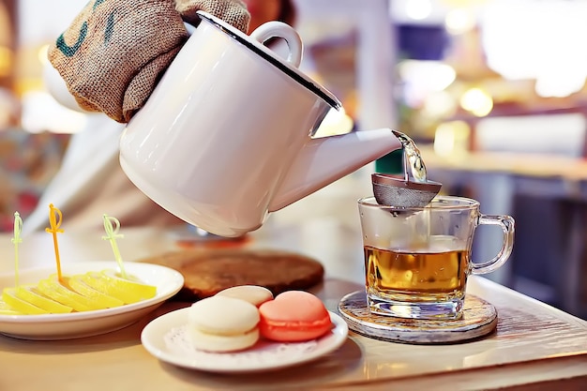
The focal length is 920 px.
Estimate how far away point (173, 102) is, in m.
0.64
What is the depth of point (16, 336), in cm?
63.1
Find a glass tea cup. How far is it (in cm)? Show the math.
Location: (424, 256)
Edges: (366, 278), (512, 222)
Span in pixels = sqrt((512 - 366)^2 + (278 - 222)^2) = 156 px
Actual span ≈ 11.0 cm
Depth = focal length * actual span / span in pixels = 920 * 11.0 / 156 = 64.9 cm
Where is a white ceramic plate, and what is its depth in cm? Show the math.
Location: (244, 361)
Edges: (142, 344), (339, 346)
Span in pixels = sqrt((339 - 142)^2 + (346 - 344)^2) = 197 px
Actual span ≈ 12.3 cm
Depth = focal length * actual span / span in pixels = 920 * 12.3 / 197 = 57.4 cm
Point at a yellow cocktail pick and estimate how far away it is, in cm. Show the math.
Location: (54, 231)
Edges: (52, 203), (60, 281)
Span in pixels = sqrt((60 - 52)^2 + (281 - 203)^2) = 78 px
Actual span ≈ 5.9 cm
Depth = focal length * actual span / span in pixels = 920 * 5.9 / 78 = 69.6 cm
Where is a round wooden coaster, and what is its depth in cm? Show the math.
Location: (239, 269)
Edges: (138, 260), (323, 271)
Span in pixels = sqrt((323 - 138)^2 + (271 - 260)^2) = 185 px
Actual span ≈ 16.0 cm
Depth = focal length * actual span / span in pixels = 920 * 16.0 / 185 = 79.6 cm
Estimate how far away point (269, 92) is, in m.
0.62
